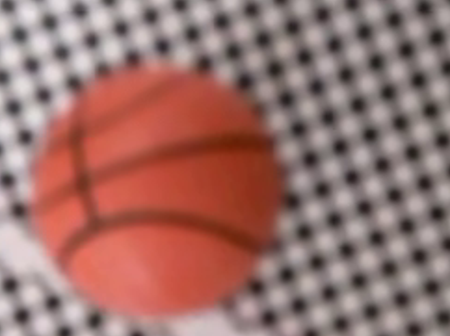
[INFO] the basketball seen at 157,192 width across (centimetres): 5
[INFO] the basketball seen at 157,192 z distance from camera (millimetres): 124
